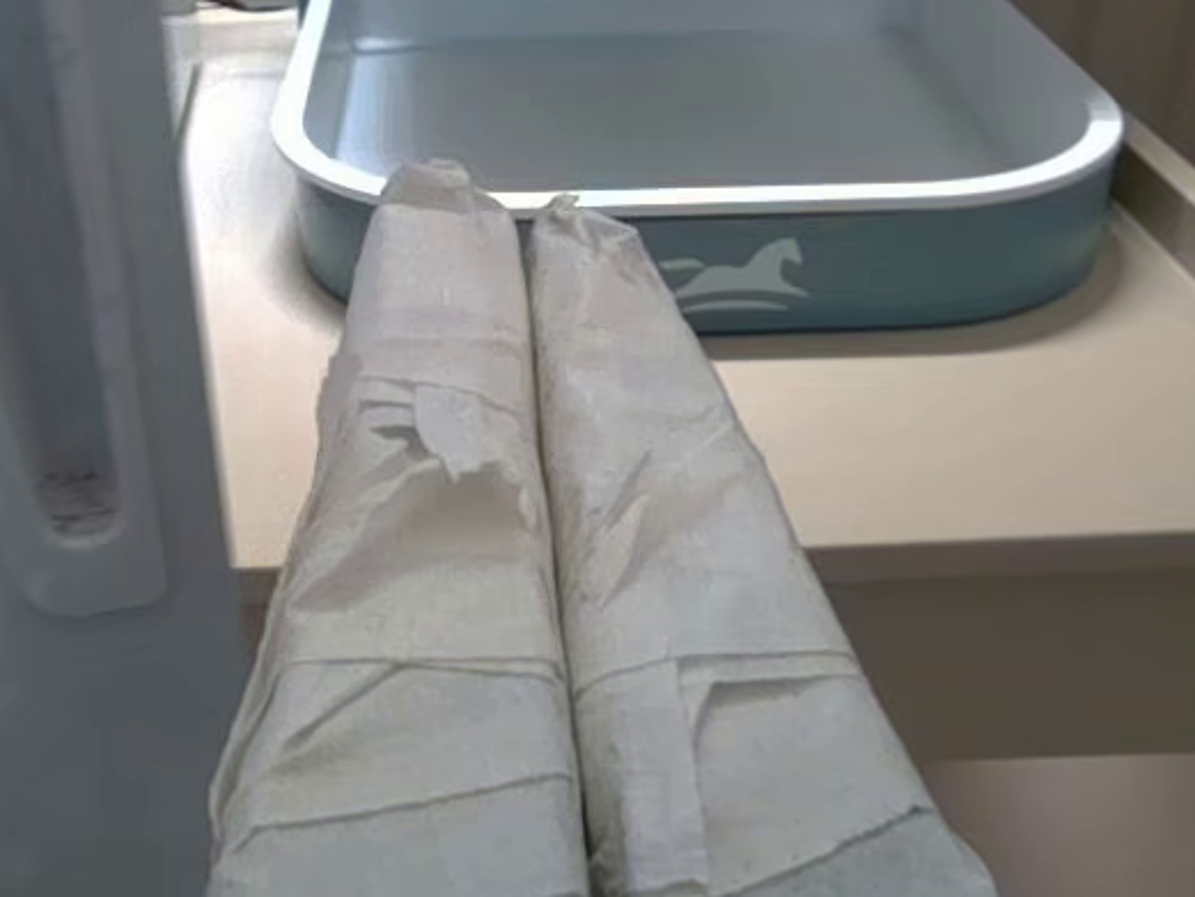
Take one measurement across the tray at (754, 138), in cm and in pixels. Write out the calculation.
Actual size ~ 33.0 cm
Opposite edges: (284, 156), (1123, 124)
Size in the image = sqrt((1123 - 284)**2 + (156 - 124)**2) = 840 px
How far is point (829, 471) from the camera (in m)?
0.489
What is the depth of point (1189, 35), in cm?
108.4
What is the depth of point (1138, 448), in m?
0.493
